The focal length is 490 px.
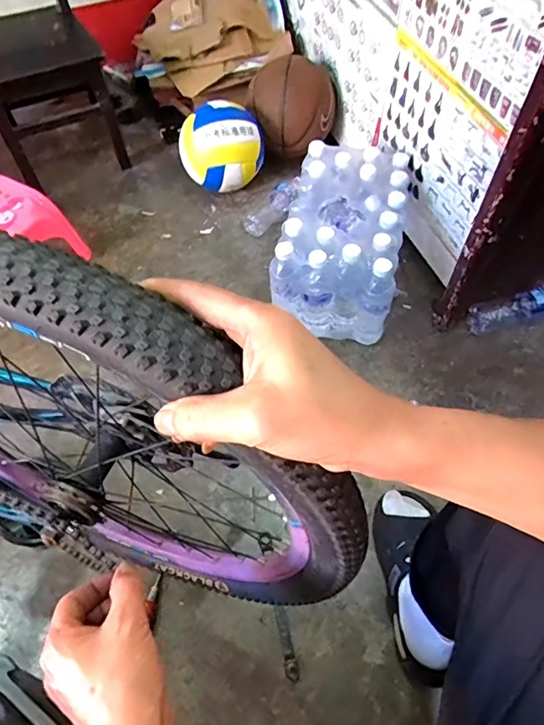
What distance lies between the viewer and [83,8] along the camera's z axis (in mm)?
1409

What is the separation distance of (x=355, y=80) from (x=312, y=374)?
114.3 cm

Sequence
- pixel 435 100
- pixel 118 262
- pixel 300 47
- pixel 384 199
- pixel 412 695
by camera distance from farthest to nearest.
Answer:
pixel 300 47 → pixel 118 262 → pixel 384 199 → pixel 435 100 → pixel 412 695

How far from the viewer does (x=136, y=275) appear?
3.894 ft

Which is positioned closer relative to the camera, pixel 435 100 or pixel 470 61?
pixel 470 61

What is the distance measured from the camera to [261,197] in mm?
1297

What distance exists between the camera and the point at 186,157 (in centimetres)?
119.7

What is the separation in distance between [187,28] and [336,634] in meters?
1.467

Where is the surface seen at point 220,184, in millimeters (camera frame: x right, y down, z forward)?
(-127, -437, 1202)

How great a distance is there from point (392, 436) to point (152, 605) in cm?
68.2

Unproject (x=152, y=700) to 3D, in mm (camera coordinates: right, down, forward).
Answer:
(-80, 226, 327)

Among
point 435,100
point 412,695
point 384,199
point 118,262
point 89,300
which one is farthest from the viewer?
point 118,262

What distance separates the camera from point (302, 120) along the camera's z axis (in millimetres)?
1179

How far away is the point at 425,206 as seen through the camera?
1.040 meters

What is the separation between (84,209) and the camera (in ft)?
4.197

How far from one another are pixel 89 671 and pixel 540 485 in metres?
0.311

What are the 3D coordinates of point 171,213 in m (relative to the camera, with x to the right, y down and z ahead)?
(-0.257, -0.381, 1.256)

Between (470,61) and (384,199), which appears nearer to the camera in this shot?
(470,61)

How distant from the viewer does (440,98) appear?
2.867 ft

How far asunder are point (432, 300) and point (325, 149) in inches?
15.66

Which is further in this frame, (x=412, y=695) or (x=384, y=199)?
(x=384, y=199)

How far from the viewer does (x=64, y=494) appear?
0.407 m

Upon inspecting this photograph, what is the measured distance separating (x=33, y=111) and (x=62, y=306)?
152.6 cm
